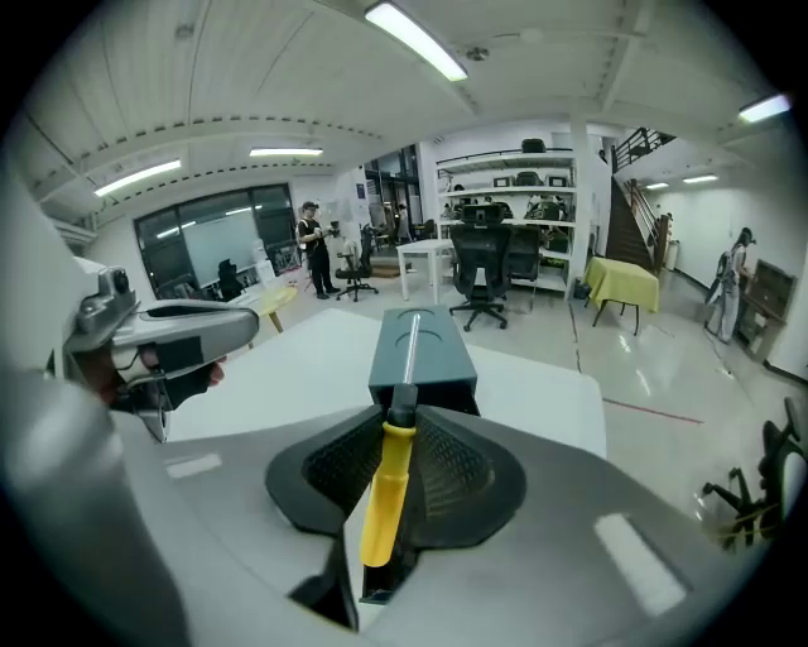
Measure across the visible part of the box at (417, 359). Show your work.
Physical span ≈ 15.1 cm
Edges: (373, 359), (471, 359)
Span in the image = 471 - 373 = 98 px
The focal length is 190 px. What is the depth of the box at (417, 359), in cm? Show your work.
Depth = focal length · physical span / span in the image = 190 · 15.1 / 98 = 29.3 cm
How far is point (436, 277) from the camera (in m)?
2.26
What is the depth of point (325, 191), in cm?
424.5
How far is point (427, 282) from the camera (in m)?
3.29
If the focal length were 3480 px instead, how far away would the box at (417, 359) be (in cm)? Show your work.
Depth = focal length · physical span / span in the image = 3480 · 15.1 / 98 = 536.2 cm
